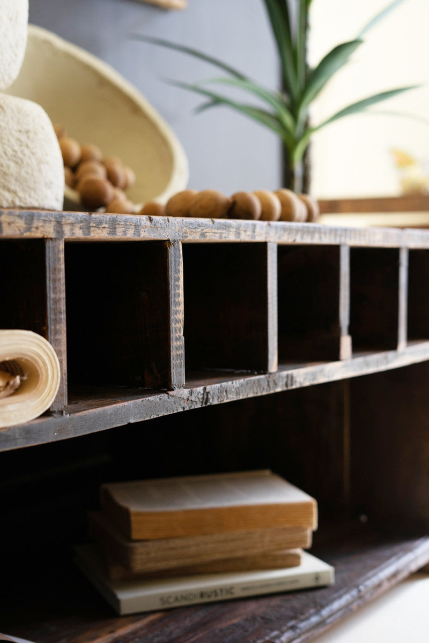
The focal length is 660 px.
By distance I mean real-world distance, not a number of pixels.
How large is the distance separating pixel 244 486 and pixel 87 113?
0.71 metres

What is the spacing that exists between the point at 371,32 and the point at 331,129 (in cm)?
32

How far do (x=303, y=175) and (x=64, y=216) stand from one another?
1.14 meters

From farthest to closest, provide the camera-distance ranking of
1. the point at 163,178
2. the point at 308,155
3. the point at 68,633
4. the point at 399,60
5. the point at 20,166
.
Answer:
the point at 399,60, the point at 308,155, the point at 163,178, the point at 68,633, the point at 20,166

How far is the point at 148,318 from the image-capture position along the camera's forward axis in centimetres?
67

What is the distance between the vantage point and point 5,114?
1.97 ft

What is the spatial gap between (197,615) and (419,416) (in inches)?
21.4

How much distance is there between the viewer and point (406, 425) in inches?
46.9

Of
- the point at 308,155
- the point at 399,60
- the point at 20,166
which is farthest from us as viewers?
the point at 399,60

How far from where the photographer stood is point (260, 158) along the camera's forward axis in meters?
1.77

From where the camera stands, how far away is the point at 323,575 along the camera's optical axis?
3.14ft

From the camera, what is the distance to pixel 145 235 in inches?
24.4

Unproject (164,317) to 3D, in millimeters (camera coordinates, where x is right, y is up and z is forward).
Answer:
(-49, 4, 652)

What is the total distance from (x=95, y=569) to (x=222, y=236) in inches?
21.5

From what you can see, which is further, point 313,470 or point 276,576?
point 313,470

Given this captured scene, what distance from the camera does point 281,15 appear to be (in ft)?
4.25

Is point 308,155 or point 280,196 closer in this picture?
point 280,196

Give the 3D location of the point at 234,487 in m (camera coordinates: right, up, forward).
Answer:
(0.03, -0.26, 1.04)

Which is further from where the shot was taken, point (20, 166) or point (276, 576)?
point (276, 576)

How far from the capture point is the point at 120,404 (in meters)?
0.61

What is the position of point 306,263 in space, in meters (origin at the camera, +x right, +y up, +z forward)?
(0.13, 0.08, 0.93)

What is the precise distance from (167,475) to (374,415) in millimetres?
409

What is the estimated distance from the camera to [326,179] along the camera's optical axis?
2.27 meters
